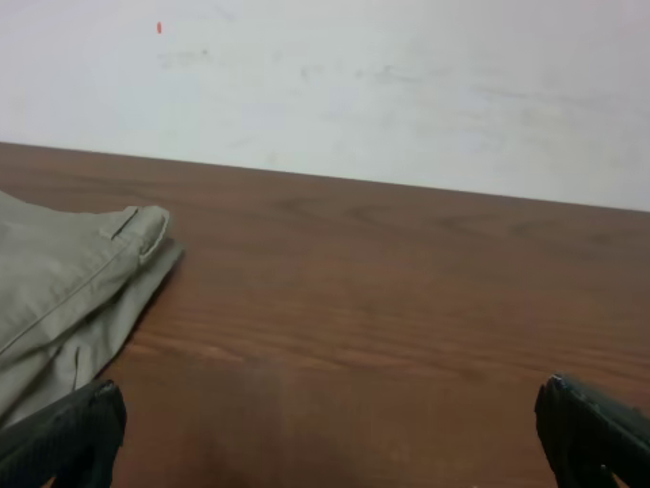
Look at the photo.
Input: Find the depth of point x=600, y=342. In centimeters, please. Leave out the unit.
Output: 38.0
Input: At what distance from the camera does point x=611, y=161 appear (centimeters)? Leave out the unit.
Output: 60.6
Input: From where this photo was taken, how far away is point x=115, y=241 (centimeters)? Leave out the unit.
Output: 32.4
